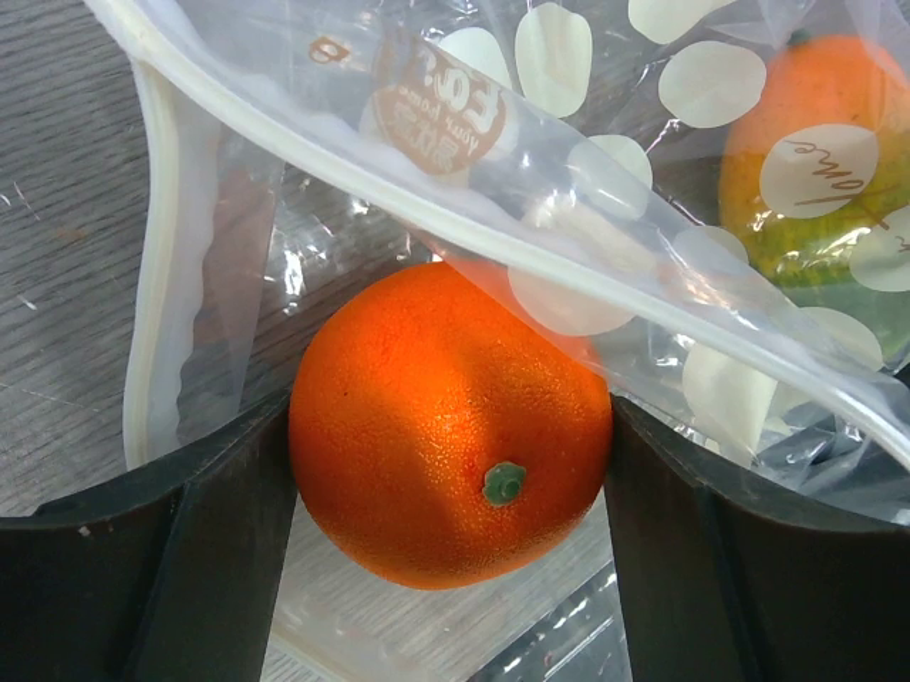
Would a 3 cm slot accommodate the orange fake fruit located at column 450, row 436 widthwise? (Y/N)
N
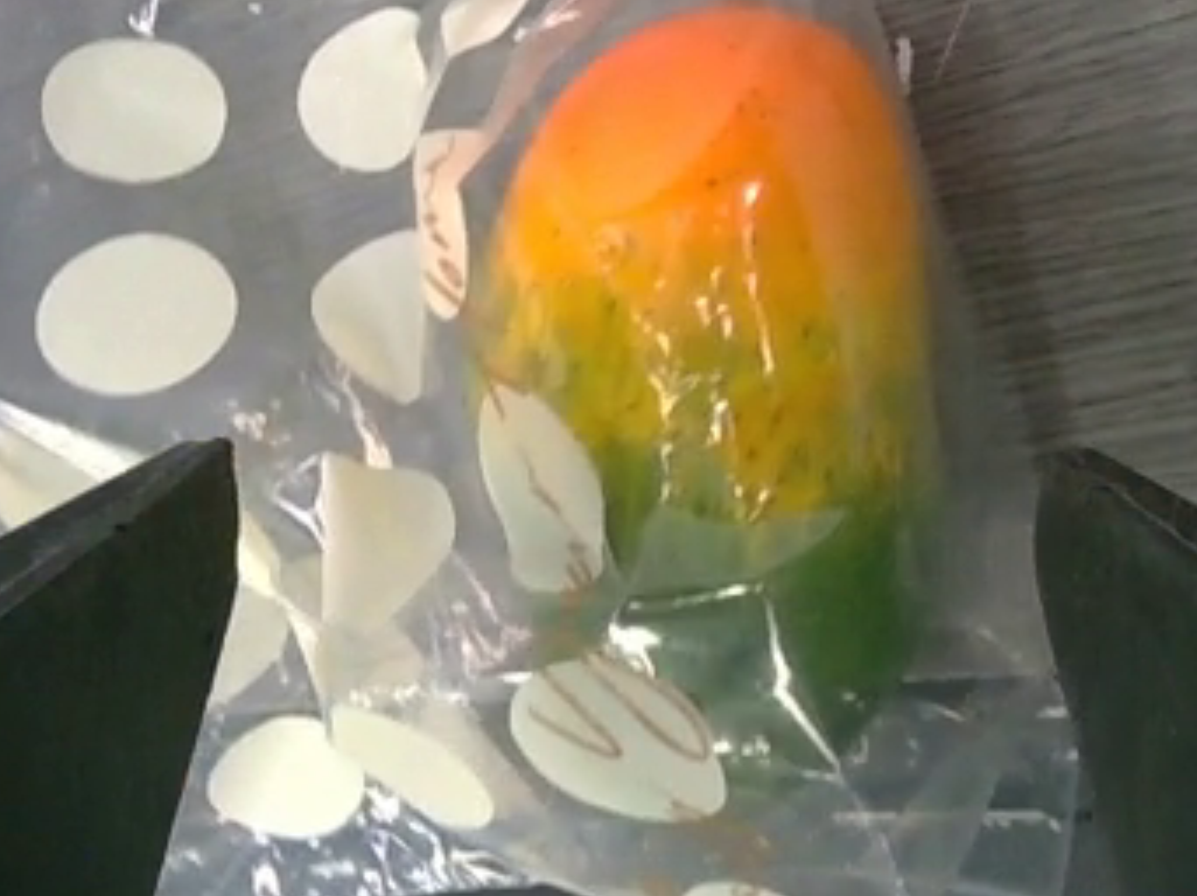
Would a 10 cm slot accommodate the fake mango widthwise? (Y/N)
Y
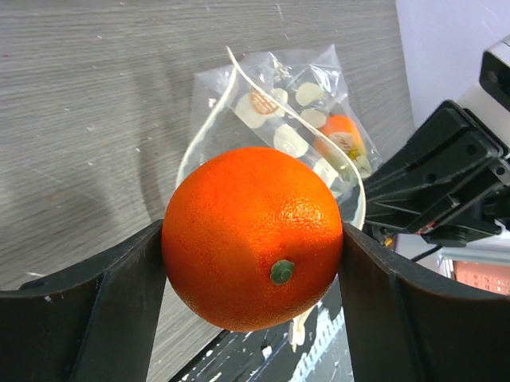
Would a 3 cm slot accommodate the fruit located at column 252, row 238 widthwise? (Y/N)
N
